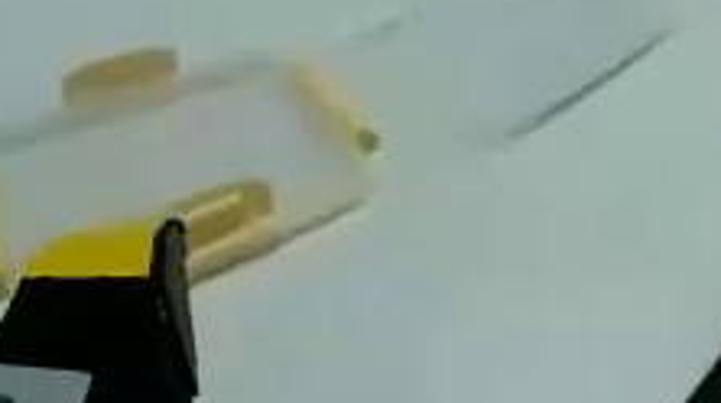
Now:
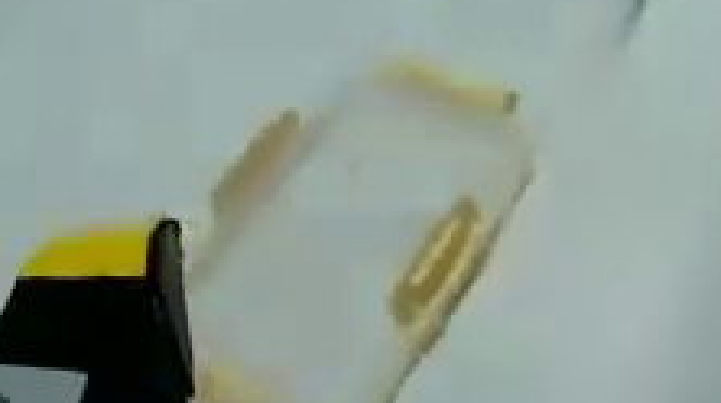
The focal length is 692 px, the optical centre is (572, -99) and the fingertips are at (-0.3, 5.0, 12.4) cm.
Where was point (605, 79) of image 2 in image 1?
[473, 163]
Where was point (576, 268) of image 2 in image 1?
[340, 300]
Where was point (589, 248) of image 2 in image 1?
[363, 290]
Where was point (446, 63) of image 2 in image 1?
[329, 83]
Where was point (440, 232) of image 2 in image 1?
[214, 196]
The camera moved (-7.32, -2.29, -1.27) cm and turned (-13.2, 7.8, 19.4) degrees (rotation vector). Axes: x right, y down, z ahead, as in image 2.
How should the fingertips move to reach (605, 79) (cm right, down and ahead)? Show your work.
Match in image 1: (473, 163)
Lens distortion: large, but it has little effect on this depth
Without the rotation = (473, 163) rotated by (13.2, -7.8, -19.4) degrees = (449, 31)
Parallax in x = 449 − 605 = -156 px
Pixels from centre = 449 − 572 = -123 px
Depth = (focal length × move right − pixels from centre × move ahead) / parallax = (692 × (-7.32) − (-123) × (-1.27)) / (-156) = (-5065.44 − 156.21) / (-156) = -5221.65 / (-156) = 33.5 cm
Right of the camera ≈ 1.6 cm
Down from the camera ≈ 8.8 cm
From the fingertips = (right, down, depth) − fingertips = (1.6, 8.8, 33.5) − (-0.3, 5.0, 12.4) = (1.9, 3.8, 21.1) cm
Between the fingers? no
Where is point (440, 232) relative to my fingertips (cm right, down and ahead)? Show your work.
Match in image 1: (214, 196)
Lens distortion: too large to triangulate
Estimated depth ≈ 23.3 cm
Right of the camera ≈ -4.9 cm
Down from the camera ≈ 12.3 cm
From the fingertips = (right, down, depth) − fingertips = (-4.9, 12.3, 23.3) − (-0.3, 5.0, 12.4) = (-4.6, 7.3, 10.9) cm
Between the fingers? no
